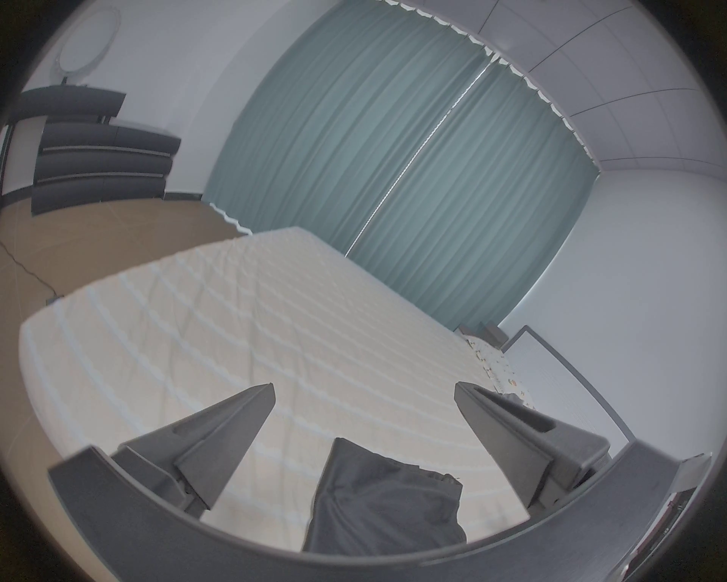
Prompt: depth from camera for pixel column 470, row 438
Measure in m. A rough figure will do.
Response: Roughly 0.50m from the viewpoint.

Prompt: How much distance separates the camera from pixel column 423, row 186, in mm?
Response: Somewhere near 1441mm.

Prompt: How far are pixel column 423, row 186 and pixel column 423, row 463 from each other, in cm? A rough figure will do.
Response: They're about 169cm apart.

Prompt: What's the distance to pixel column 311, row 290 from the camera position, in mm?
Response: Maybe 695mm.

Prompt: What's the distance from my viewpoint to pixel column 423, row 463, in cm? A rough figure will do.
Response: Around 35cm.

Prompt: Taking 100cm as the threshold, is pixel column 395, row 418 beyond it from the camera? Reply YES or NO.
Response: NO

